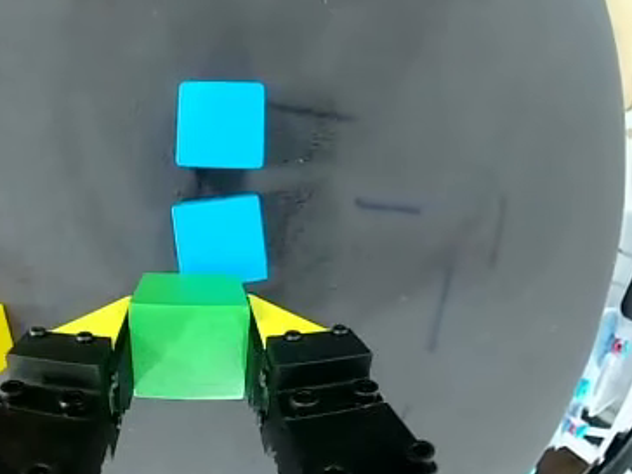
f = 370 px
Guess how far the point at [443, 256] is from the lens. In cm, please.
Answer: 17.9
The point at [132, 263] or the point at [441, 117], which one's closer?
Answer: point at [132, 263]
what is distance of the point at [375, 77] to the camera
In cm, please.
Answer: 15.7
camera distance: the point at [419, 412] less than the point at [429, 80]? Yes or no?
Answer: no
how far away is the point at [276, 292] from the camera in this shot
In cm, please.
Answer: 16.0
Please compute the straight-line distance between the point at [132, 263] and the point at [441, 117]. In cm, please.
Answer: 15.9
